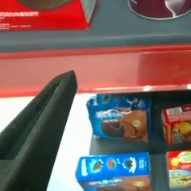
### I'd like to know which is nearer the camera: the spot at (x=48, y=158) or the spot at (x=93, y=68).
the spot at (x=48, y=158)

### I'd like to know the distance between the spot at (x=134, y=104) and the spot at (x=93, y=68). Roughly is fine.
354 mm

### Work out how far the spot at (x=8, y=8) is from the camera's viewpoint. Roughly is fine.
248 mm

